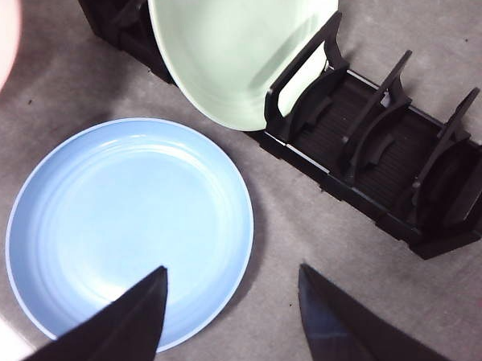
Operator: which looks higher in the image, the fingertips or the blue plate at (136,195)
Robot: The blue plate at (136,195)
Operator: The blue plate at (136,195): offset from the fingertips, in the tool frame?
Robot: Left by 0.085 m; down by 0.050 m; forward by 0.198 m
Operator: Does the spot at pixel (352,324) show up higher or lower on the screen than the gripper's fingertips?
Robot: Lower
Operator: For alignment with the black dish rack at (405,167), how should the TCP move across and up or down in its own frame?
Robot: Right by 0.160 m; down by 0.029 m
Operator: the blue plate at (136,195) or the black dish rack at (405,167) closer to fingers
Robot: The blue plate
